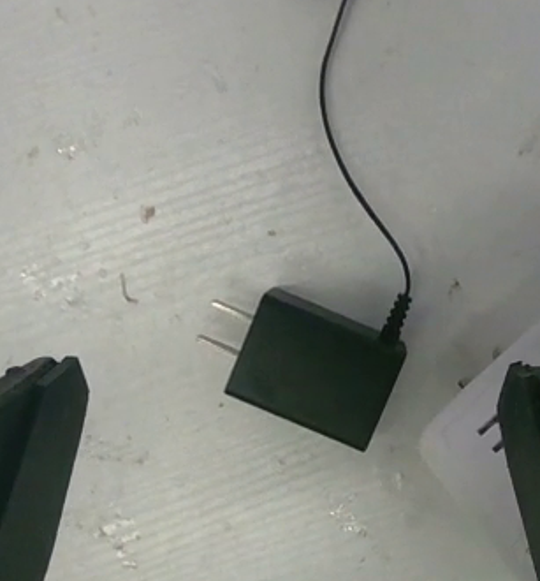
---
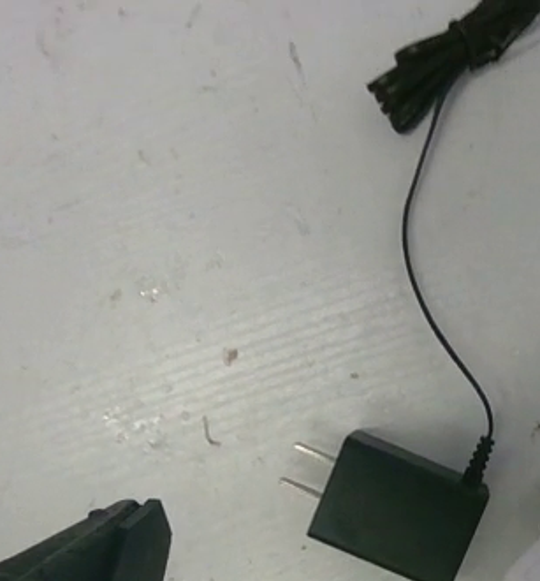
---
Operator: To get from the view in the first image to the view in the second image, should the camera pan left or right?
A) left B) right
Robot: A) left
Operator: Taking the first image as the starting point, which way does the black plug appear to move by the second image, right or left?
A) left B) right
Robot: B) right
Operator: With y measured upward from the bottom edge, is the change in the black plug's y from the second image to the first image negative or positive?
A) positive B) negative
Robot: A) positive
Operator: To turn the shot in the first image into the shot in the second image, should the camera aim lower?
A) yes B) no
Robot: B) no
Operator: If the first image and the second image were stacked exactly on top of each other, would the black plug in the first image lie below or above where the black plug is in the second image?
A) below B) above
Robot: B) above
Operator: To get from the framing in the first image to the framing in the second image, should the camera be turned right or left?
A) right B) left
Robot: B) left
